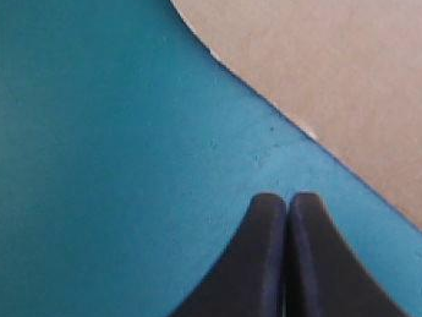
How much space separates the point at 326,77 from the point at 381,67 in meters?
0.026

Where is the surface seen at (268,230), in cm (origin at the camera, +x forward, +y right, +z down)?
(10.3, 1.0, 1.2)

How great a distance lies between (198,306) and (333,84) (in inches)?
8.10

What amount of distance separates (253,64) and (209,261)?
0.299ft

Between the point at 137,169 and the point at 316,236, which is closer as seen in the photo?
the point at 316,236

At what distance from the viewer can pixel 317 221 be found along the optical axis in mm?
106

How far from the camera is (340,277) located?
0.088 metres

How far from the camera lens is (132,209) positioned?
286 millimetres

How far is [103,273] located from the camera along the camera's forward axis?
11.24 inches

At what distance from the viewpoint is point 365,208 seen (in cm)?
26.4

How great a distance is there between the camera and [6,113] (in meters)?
0.304

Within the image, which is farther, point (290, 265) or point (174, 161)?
point (174, 161)

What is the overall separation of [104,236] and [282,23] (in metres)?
0.127

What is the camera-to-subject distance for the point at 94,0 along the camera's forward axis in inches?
11.90

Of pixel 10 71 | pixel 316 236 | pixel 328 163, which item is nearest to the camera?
pixel 316 236

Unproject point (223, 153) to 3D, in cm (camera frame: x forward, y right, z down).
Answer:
(28.0, 0.6, -0.2)

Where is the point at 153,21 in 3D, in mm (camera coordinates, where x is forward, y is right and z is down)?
(295, -28, -67)

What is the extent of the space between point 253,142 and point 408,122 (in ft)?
0.231

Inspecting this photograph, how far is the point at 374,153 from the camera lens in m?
0.266

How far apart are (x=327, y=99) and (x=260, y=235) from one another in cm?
18.2

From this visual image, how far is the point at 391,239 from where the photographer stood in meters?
0.260

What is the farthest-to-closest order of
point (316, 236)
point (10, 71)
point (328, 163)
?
point (10, 71), point (328, 163), point (316, 236)
